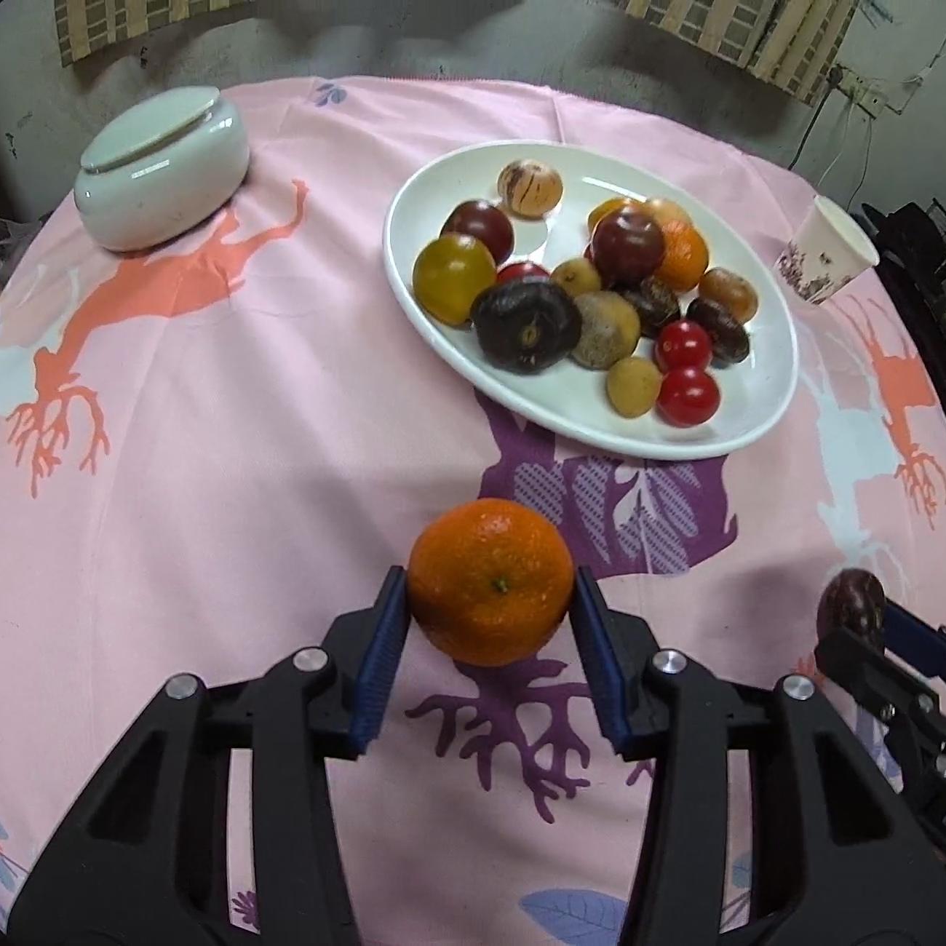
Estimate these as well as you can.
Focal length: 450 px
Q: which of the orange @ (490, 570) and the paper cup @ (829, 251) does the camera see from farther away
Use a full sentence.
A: Of the orange @ (490, 570) and the paper cup @ (829, 251), the one farther from the camera is the paper cup.
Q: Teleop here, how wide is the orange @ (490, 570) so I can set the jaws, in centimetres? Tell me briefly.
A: In reality, the orange @ (490, 570) is 4.1 centimetres wide.
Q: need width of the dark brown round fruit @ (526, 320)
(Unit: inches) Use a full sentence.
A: To fit around the dark brown round fruit @ (526, 320), the fingers should spread 1.8 inches.
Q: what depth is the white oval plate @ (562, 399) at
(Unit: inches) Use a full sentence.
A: The estimated depth of the white oval plate @ (562, 399) from the camera is 8.1 inches.
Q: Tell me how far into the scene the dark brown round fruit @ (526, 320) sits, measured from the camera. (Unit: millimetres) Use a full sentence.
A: Looking through the camera, the dark brown round fruit @ (526, 320) is about 182 millimetres away.
